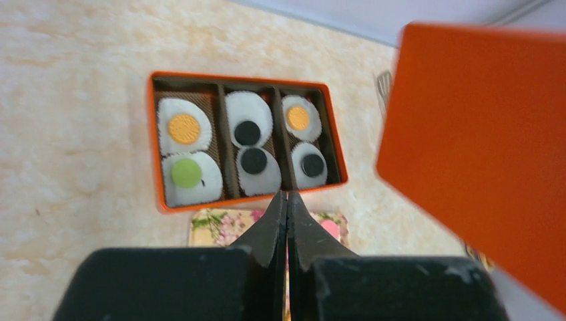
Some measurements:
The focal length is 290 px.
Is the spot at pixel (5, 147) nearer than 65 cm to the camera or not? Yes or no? yes
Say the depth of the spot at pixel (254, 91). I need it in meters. 0.517 m
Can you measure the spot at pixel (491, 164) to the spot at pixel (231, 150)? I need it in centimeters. 32.9 cm
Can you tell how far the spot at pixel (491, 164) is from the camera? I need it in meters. 0.264 m
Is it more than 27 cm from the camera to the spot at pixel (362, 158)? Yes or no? yes
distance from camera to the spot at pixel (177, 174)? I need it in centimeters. 43.3 cm
